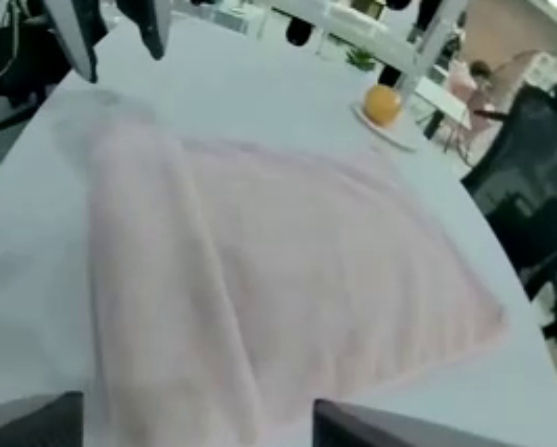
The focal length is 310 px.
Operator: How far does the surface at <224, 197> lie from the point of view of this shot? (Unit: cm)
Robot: Around 30.8 cm.
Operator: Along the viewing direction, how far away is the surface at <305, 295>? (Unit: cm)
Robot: Estimated at 26.6 cm.
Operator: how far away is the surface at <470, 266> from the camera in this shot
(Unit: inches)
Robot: The depth is 16.2 in.
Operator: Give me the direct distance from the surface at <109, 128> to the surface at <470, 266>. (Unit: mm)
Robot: My estimate is 485 mm.
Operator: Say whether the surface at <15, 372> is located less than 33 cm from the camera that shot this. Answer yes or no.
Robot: yes
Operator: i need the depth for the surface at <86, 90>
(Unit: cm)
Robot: It's 35.5 cm away.
